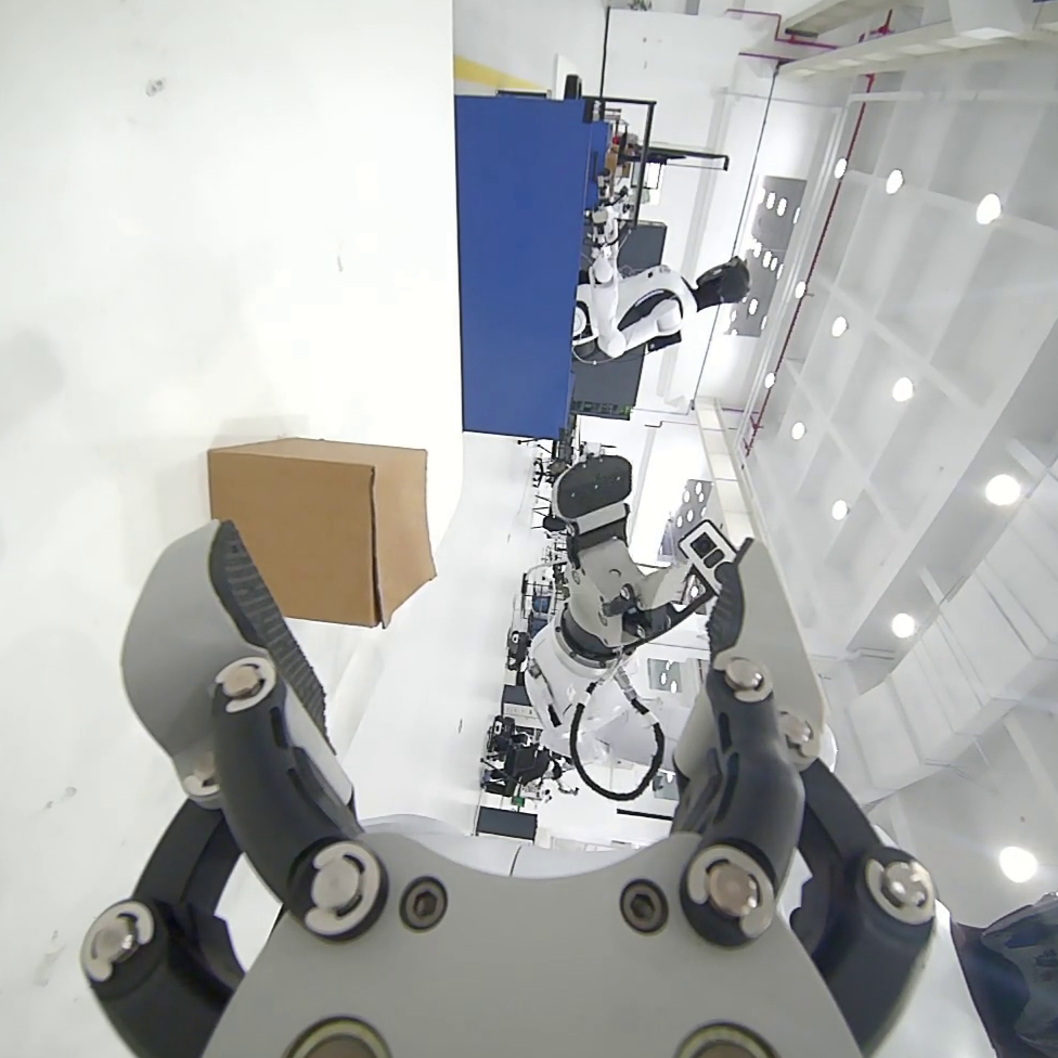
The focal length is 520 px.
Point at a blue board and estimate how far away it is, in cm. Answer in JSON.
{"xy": [529, 154], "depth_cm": 84.7}
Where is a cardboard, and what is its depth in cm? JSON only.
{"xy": [331, 519], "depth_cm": 23.9}
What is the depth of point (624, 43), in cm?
594.8
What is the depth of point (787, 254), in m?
7.110
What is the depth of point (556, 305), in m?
1.005
